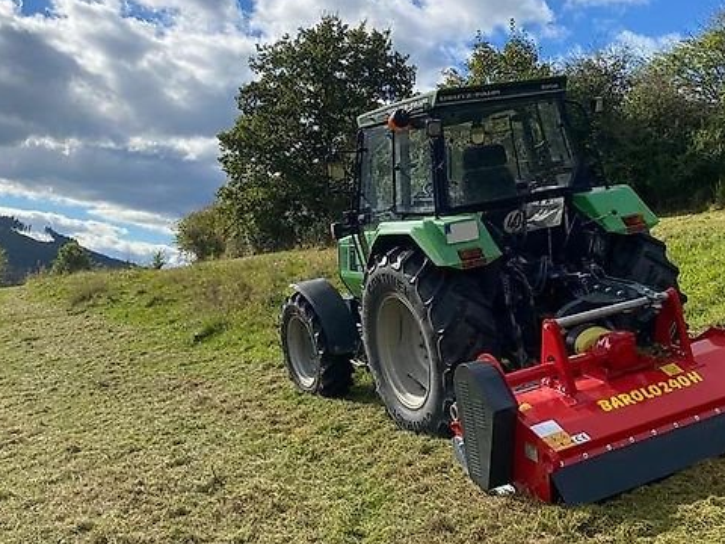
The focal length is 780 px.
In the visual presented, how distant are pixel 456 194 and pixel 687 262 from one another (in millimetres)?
4608

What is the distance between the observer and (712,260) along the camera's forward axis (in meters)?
8.22

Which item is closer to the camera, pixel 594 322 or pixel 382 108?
pixel 594 322

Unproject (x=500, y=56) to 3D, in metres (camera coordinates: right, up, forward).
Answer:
(4.74, 7.38, 26.09)

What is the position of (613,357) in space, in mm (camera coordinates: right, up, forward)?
(1206, -406, 3702)

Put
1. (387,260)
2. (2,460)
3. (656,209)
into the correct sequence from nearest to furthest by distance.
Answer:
(387,260)
(2,460)
(656,209)

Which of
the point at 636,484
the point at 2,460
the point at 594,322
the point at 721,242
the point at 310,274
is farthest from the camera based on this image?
the point at 310,274

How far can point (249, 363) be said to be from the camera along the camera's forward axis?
8026mm

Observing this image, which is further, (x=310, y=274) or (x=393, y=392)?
(x=310, y=274)

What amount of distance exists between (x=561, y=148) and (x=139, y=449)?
142 inches

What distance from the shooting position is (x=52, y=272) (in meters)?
22.9

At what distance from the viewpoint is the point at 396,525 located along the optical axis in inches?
145

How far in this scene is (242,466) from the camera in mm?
4918

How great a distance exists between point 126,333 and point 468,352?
764 centimetres

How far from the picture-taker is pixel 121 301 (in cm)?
1378

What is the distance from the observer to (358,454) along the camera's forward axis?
188 inches

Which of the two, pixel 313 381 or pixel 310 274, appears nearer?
pixel 313 381

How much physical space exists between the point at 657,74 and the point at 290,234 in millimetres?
13672

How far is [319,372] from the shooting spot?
6067 mm

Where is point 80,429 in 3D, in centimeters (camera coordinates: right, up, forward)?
(-222, -124, 633)

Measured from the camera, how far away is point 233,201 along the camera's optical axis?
95.1ft

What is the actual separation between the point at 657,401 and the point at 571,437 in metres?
0.49

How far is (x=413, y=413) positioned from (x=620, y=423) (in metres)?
1.68
